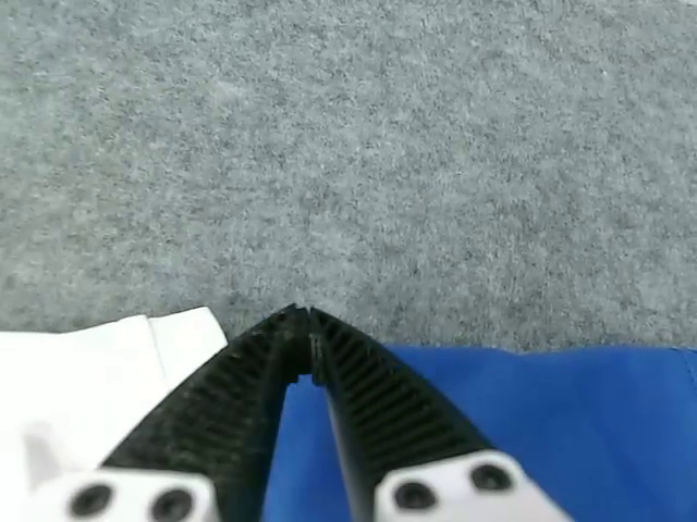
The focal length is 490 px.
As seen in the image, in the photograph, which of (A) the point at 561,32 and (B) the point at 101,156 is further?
(A) the point at 561,32

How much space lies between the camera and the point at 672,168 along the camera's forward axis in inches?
8.99

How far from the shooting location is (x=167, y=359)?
0.529ft

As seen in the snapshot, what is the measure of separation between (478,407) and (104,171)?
0.153 meters

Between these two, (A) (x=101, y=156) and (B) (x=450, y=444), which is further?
(A) (x=101, y=156)

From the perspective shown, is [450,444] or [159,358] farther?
[159,358]

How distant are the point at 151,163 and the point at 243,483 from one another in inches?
5.26

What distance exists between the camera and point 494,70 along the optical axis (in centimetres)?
22.3

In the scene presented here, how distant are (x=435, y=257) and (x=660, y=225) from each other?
108mm

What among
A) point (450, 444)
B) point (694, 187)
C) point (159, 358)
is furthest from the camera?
point (694, 187)

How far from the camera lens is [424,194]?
19.8 cm

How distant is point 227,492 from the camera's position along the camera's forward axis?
0.077 m

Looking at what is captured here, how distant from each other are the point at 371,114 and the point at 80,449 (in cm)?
15.7

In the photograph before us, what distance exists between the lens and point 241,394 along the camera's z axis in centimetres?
9.9

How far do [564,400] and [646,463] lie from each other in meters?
0.033

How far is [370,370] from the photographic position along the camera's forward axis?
4.26 inches

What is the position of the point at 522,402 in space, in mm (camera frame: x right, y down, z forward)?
(59, 49, 163)

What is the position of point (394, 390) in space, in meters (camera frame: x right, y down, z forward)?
(0.011, 0.028, 0.101)

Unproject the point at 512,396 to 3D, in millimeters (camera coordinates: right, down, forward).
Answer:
(56, 47, 164)

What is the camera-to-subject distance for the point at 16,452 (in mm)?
147

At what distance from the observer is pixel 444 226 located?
196 mm

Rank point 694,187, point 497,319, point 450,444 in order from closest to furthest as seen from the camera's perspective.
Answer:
1. point 450,444
2. point 497,319
3. point 694,187

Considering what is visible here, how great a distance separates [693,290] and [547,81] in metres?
0.112
